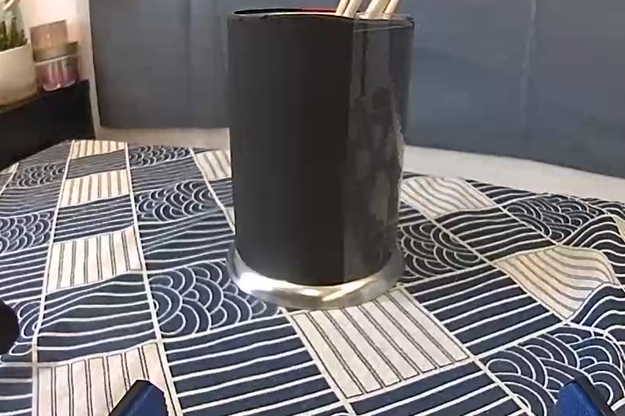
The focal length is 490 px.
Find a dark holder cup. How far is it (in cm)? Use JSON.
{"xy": [318, 85], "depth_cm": 22.5}
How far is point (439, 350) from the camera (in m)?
0.251
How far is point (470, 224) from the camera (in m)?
0.385
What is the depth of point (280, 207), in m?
0.261
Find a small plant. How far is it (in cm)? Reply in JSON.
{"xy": [3, 39], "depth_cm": 47.8}
